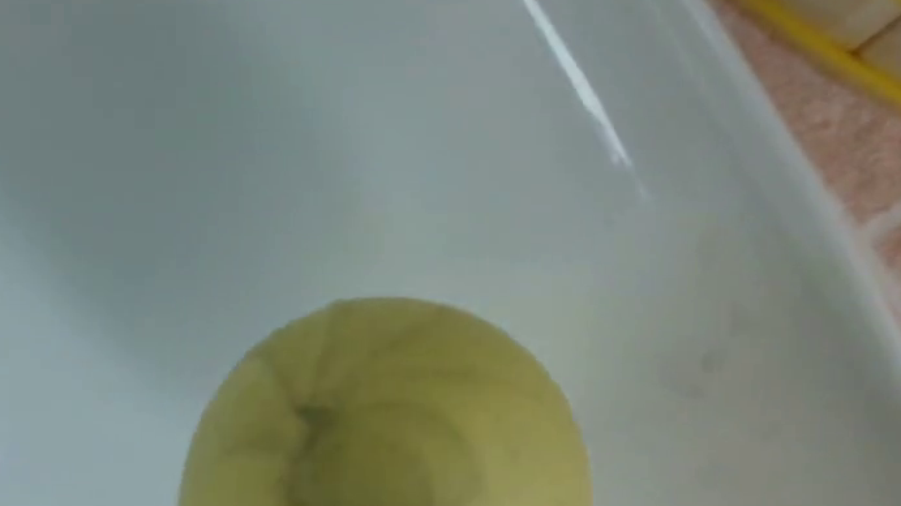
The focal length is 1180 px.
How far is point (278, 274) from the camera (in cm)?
18.9
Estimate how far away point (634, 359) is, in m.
0.174
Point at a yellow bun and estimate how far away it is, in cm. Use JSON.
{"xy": [387, 427], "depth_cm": 11.1}
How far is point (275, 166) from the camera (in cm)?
18.8
